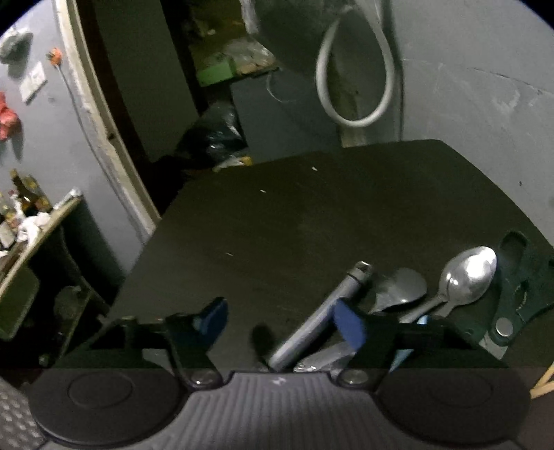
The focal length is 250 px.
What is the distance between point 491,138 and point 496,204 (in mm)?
98

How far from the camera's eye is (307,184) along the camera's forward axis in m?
0.335

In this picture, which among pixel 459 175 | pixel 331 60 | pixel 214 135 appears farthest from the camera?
pixel 214 135

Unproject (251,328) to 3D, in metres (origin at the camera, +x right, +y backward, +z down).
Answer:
(-0.022, -0.185, 0.068)

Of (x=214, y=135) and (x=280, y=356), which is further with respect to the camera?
(x=214, y=135)

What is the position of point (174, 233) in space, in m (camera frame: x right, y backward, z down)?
(-0.143, -0.326, -0.007)

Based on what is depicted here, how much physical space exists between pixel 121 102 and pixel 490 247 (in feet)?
3.322

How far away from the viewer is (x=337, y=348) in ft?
0.463

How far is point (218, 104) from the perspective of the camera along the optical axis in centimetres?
151.6

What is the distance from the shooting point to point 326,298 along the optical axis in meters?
0.176

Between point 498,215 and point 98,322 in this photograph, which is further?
point 98,322

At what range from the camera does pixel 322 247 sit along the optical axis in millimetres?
234

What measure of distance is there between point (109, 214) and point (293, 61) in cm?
79.5

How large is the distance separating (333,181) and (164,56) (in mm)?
1792

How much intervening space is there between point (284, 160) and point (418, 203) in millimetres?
242

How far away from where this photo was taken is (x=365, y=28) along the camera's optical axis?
37.3 cm

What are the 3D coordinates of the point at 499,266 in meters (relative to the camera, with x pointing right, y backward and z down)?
(0.173, -0.148, 0.022)

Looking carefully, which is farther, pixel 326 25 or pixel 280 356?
pixel 326 25

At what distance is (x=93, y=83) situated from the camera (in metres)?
0.536

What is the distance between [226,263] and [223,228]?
6.6cm

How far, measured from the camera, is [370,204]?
0.874 feet

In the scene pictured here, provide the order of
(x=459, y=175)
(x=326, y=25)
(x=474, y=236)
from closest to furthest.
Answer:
(x=474, y=236), (x=459, y=175), (x=326, y=25)

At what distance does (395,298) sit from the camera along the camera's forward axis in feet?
0.530
